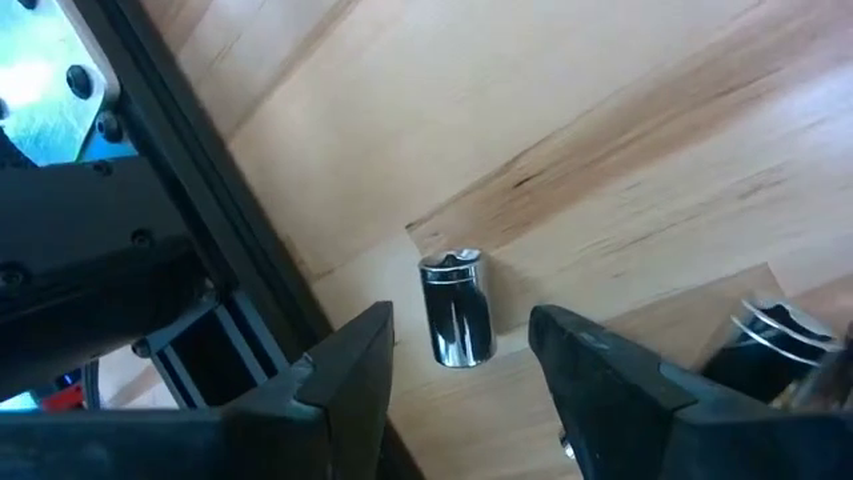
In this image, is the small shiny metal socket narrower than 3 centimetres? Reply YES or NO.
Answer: YES
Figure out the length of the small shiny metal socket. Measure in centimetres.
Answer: 2.8
